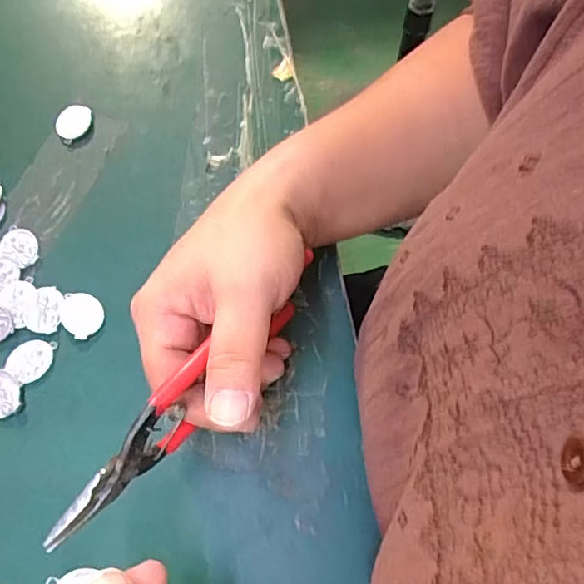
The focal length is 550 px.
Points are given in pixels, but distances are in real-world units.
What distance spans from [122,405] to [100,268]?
0.267ft

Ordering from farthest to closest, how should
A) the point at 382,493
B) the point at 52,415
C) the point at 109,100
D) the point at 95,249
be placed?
the point at 109,100, the point at 95,249, the point at 52,415, the point at 382,493

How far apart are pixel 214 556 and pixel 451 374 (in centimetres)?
14.6

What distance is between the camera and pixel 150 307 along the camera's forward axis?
9.07 inches

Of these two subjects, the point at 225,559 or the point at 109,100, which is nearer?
the point at 225,559

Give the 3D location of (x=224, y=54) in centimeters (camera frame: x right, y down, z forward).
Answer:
(-4.6, -16.0, 37.1)

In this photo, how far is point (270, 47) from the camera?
0.374m

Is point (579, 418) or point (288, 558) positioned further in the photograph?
point (288, 558)

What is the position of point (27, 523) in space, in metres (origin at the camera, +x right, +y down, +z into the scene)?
(-0.126, 0.110, 0.264)

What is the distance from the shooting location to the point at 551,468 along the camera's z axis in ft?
0.532

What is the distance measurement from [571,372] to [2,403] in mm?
263

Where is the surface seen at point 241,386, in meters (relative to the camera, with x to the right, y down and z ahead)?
(-0.019, 0.036, 0.209)

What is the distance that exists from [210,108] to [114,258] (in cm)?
11.7

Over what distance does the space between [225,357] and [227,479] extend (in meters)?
0.089

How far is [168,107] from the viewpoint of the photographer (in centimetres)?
35.9

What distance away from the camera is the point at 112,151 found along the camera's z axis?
343mm

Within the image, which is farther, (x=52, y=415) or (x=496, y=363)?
(x=52, y=415)

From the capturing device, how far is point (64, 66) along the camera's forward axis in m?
0.370

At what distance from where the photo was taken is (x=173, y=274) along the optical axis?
226 millimetres

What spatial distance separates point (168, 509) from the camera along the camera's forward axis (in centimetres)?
26.5

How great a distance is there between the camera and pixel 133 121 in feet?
1.161

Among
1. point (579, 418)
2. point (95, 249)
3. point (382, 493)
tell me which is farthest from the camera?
point (95, 249)

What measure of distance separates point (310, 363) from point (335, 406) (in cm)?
2.6
